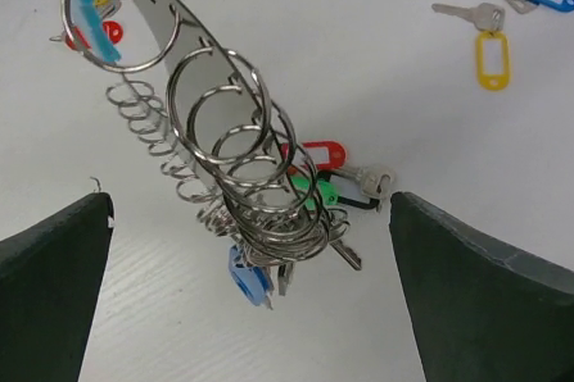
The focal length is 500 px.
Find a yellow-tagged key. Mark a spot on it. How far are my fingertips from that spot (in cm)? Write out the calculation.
Where the fingertips would meet: at (250, 202), depth ~ 14.9 cm
Yellow-tagged key: at (492, 44), depth ~ 37.2 cm
Ahead = object depth - fingertip depth = 37.2 - 14.9 = 22.3 cm
Right of the fingertips ~ 17.8 cm
Down from the fingertips ~ -9.2 cm
Straight-line distance = sqrt(ahead**2 + right**2 + down**2) = sqrt(22.3**2 + 17.8**2 + (-9.2)**2) = 30.0 cm
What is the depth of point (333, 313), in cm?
32.3
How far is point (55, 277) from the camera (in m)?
0.106
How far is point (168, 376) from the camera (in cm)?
32.3
